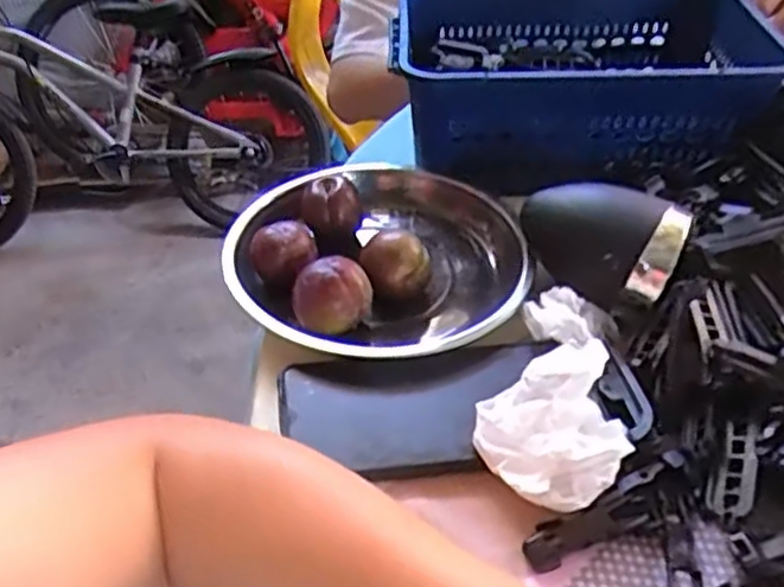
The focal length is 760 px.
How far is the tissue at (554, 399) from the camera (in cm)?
38.1
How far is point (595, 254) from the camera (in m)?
0.409
